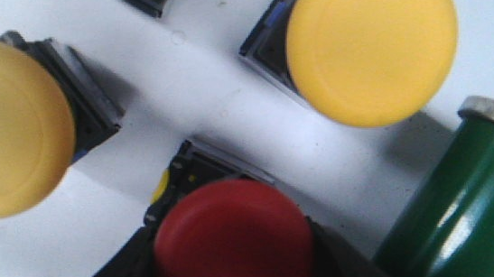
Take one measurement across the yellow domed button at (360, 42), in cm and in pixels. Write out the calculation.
Physical size ≈ 3.7 cm
Edge pixels: (286, 42), (456, 42)
Size in pixels = 456 - 286 = 170 px
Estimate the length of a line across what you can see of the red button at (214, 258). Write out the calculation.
Physical size ≈ 3.8 cm
Edge pixels: (155, 258), (312, 258)
Size in pixels = 312 - 155 = 157 px
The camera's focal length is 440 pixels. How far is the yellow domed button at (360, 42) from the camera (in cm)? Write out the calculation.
Distance from the camera = focal length · physical size / size in pixels = 440 · 3.7 / 170 = 9.6 cm
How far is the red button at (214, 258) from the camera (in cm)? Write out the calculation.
Distance from the camera = focal length · physical size / size in pixels = 440 · 3.8 / 157 = 10.6 cm
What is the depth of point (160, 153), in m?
0.173
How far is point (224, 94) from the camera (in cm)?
17.1
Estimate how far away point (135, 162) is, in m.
0.173
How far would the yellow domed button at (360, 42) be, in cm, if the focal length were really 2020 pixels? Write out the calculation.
Distance from the camera = focal length · physical size / size in pixels = 2020 · 3.7 / 170 = 44.0 cm
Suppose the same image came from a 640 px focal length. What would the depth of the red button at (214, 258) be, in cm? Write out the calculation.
Distance from the camera = focal length · physical size / size in pixels = 640 · 3.8 / 157 = 15.5 cm
